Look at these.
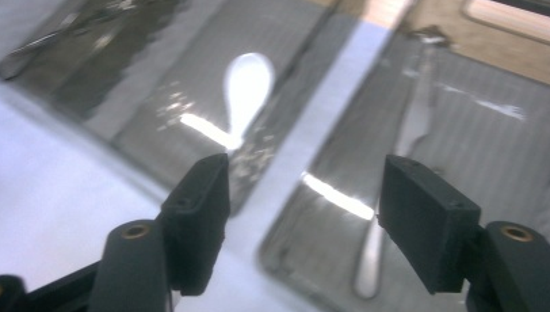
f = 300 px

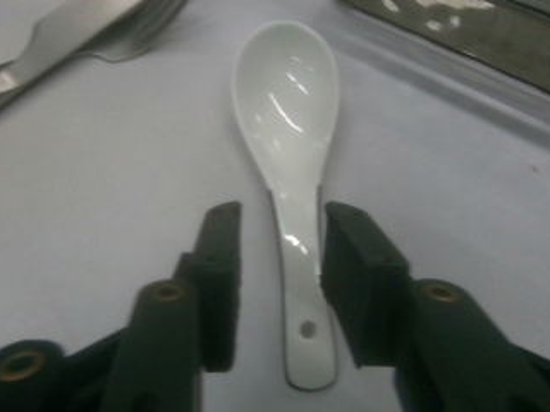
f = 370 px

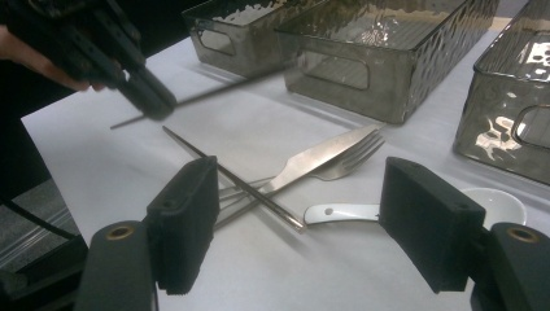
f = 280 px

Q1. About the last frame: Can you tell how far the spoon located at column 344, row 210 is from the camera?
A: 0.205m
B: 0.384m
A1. A

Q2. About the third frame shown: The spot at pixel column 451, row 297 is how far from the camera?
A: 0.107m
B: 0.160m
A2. B

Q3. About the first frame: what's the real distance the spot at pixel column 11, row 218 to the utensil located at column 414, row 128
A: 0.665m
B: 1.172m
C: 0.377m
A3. C

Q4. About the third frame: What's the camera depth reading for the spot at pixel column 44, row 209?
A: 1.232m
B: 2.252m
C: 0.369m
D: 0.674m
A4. A

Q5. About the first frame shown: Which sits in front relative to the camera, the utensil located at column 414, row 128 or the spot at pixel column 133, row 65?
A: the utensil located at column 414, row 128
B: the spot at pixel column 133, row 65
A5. A

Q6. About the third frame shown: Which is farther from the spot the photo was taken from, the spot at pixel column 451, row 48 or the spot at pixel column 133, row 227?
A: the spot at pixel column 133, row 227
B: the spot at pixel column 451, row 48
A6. B

